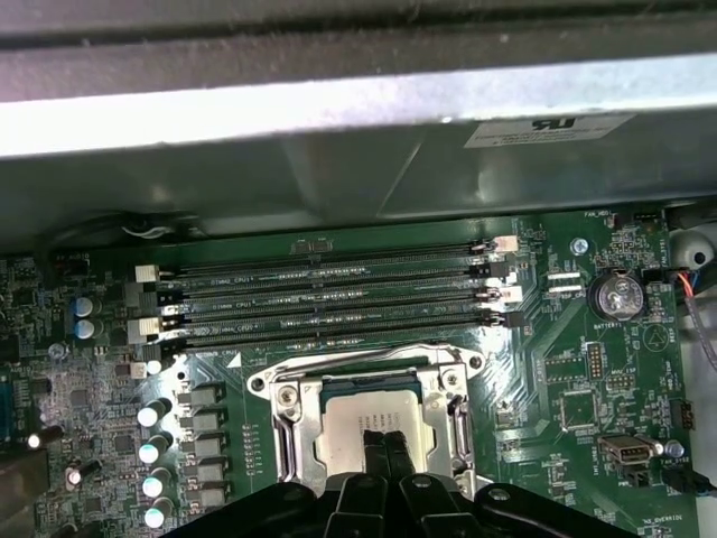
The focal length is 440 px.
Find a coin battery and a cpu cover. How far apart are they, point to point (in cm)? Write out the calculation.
Coin battery: pixel (616, 294), depth ≈ 18.8 cm
Cpu cover: pixel (370, 376), depth ≈ 18.2 cm
Gap in the image plane ≈ 11.1 cm
Depth gap = 18.8 - 18.2 = 0.6 cm
Distance = sqrt(gap in the image plane^2 + depth gap^2) = sqrt(11.1^2 + 0.6^2) = 11.1 cm
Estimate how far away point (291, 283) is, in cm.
18.6
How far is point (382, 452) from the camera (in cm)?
14.1
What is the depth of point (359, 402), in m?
0.18
